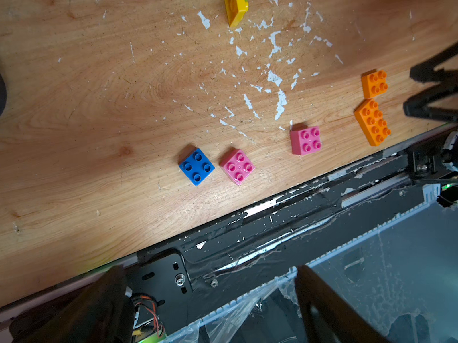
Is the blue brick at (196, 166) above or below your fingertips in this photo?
above

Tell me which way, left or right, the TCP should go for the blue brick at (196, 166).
left

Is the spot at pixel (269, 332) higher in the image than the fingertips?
no

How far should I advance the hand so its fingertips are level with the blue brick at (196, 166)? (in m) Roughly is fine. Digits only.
0.14

